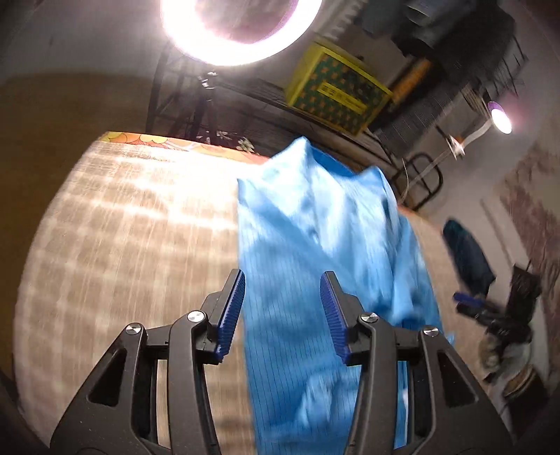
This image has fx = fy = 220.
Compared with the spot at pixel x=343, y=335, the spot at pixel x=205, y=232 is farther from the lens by 13.6 centimeters.
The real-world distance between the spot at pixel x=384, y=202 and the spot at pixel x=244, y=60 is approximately 33.1 centimeters.
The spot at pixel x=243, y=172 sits 28.1 centimeters from the camera.
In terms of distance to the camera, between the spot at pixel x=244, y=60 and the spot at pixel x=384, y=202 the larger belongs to the spot at pixel x=384, y=202.
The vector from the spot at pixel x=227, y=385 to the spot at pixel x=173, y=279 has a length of 10.4 centimeters.
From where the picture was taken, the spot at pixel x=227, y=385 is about 13.6 centimeters away.
